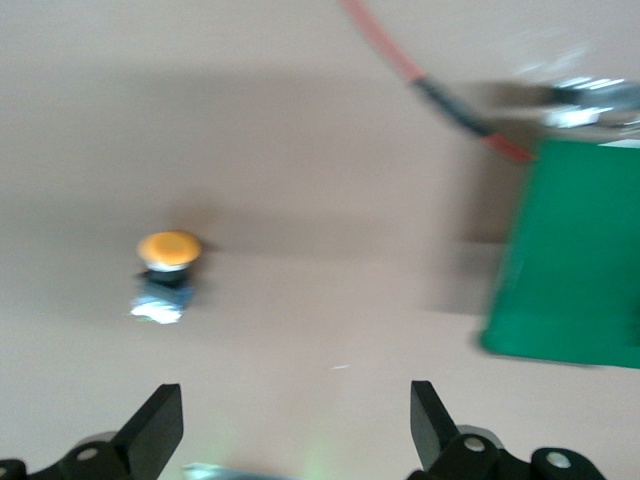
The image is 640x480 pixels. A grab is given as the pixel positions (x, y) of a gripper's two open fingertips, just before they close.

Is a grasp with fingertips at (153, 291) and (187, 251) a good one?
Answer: No

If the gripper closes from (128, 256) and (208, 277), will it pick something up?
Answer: Yes

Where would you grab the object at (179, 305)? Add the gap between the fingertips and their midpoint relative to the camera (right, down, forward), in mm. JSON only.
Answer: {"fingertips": [[136, 260], [202, 283]], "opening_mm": 60, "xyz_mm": [-134, 24, 338]}

